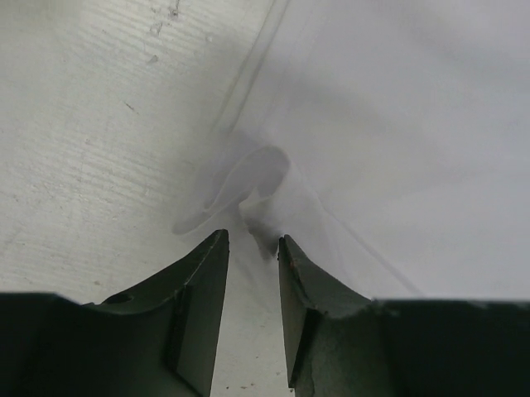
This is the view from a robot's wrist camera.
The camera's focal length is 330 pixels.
| the white cloth located at (378, 148) camera distance (m) | 0.178 |
| the white cloth located at (378, 148) left/right of gripper | right |
